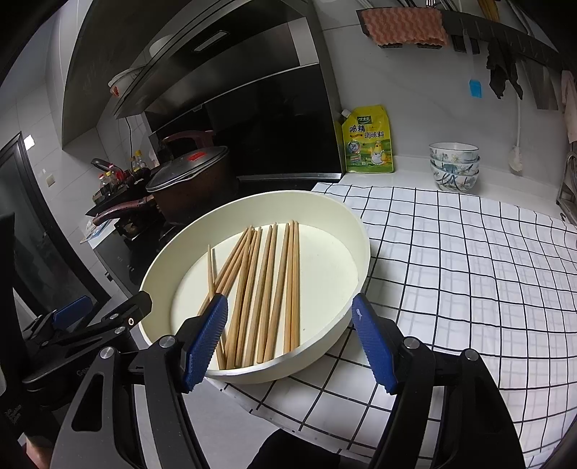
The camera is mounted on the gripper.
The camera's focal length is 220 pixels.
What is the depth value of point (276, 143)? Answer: 57.1 centimeters
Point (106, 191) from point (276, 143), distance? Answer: 106.6 centimeters
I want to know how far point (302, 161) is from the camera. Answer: 57.2 centimeters
